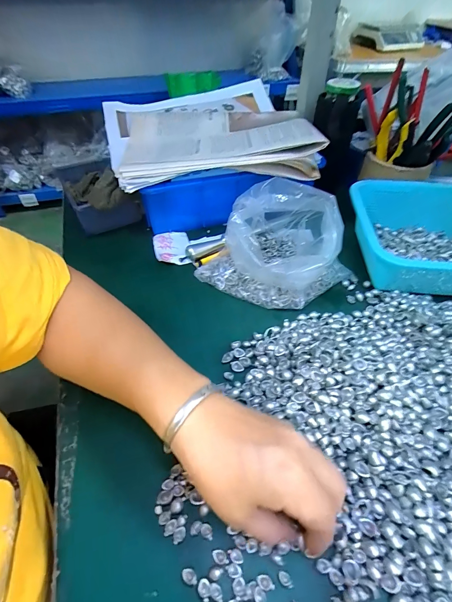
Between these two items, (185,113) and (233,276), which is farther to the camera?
(185,113)

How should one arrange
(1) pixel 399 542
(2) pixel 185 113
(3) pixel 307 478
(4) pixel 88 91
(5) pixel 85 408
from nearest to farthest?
(3) pixel 307 478
(1) pixel 399 542
(5) pixel 85 408
(2) pixel 185 113
(4) pixel 88 91

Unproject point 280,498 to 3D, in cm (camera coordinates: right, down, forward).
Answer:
(3.1, 11.2, 17.5)

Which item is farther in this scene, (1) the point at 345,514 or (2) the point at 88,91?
(2) the point at 88,91

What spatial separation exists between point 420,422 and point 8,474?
12.24 inches

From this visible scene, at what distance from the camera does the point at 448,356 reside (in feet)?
0.98

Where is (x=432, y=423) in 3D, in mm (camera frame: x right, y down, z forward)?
(173, 102, 257)

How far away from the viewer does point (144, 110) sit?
575 millimetres

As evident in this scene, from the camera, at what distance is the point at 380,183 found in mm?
450

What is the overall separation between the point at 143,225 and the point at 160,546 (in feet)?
1.33

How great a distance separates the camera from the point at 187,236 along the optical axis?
476 mm

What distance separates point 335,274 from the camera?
40.5 cm

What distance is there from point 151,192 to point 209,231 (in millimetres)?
105

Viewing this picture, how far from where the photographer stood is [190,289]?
0.41 metres

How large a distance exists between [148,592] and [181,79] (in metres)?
1.76

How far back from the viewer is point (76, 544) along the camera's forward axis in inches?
8.74

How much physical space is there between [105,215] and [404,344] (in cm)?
43.0

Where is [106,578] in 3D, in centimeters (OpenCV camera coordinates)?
(-8.2, 19.1, 21.1)

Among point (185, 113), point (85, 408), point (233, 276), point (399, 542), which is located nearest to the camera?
point (399, 542)

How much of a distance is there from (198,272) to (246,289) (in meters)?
0.07

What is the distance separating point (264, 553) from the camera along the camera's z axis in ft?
0.72

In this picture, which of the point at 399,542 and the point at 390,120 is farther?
the point at 390,120

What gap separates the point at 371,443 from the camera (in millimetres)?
253
